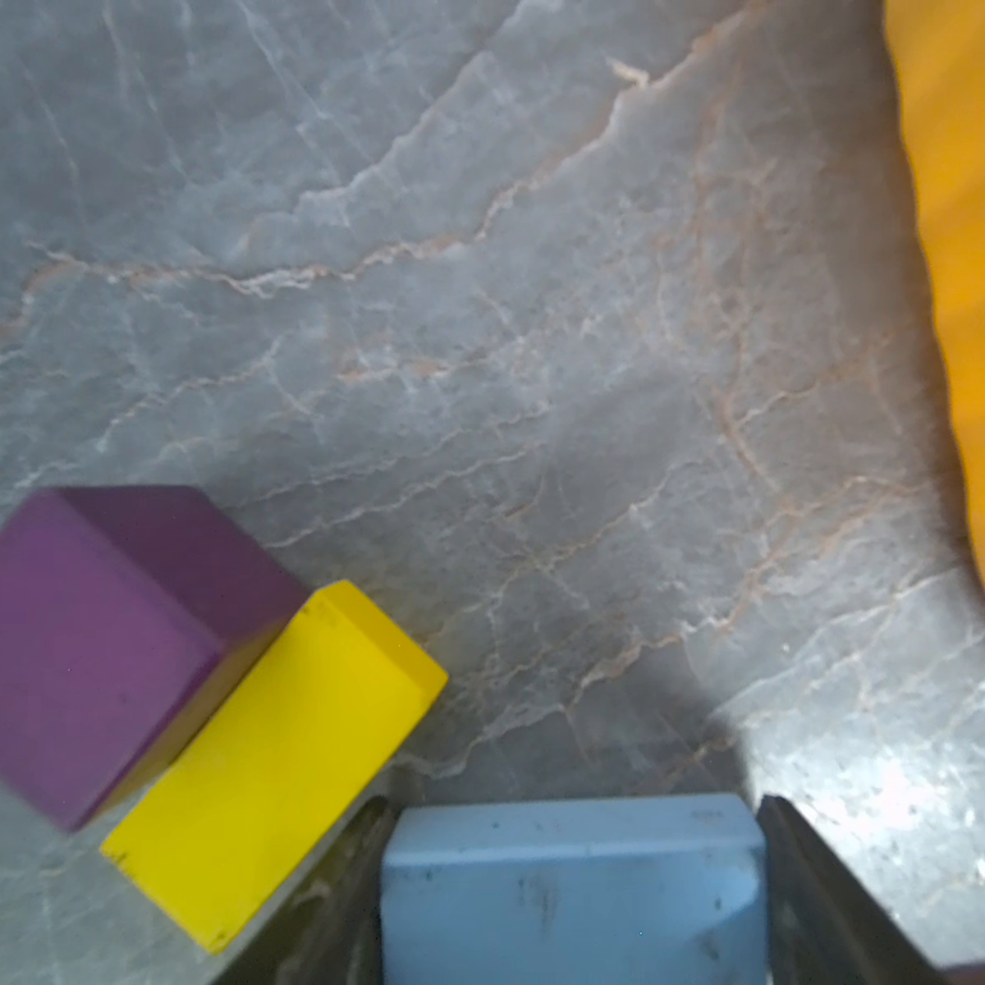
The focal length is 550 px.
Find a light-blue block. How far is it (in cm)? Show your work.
Pixel: (560, 891)
Edge pixels: (382, 889), (765, 889)
Apparent size = 765 − 382 = 383 px
Physical size ≈ 5.6 cm
Distance from the camera = focal length × physical size / apparent size = 550 × 5.6 / 383 = 8.0 cm
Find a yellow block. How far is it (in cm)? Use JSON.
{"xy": [309, 730], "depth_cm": 8.2}
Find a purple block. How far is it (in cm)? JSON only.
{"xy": [122, 603], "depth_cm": 6.9}
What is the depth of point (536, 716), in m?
0.098
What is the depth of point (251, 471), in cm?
9.5
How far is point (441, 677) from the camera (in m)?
0.093
